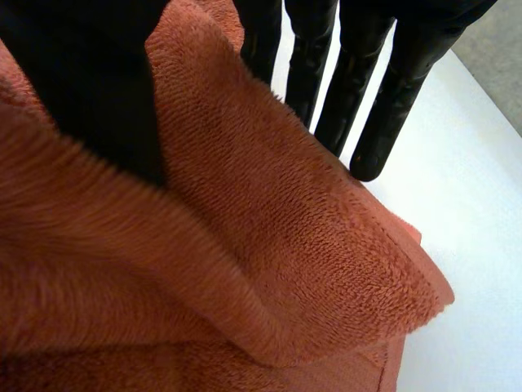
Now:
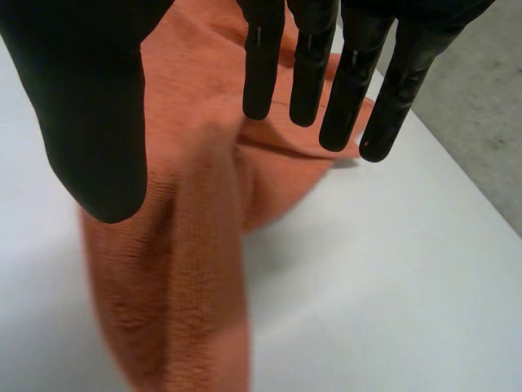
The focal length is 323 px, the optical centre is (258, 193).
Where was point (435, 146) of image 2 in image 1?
out of view
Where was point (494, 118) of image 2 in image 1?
out of view
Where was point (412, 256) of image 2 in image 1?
out of view
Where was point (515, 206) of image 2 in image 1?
out of view
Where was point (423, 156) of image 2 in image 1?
out of view
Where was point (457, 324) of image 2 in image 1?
out of view
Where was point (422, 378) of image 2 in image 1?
out of view
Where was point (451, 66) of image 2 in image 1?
out of view
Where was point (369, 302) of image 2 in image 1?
out of view
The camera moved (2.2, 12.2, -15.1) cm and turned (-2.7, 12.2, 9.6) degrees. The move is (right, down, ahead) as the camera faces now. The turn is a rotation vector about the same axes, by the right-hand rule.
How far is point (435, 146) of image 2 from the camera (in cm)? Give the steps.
In image 1: out of view, so can't triangulate
Depth ≈ 60.9 cm
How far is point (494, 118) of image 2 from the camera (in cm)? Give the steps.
In image 1: out of view, so can't triangulate
Depth ≈ 57.6 cm
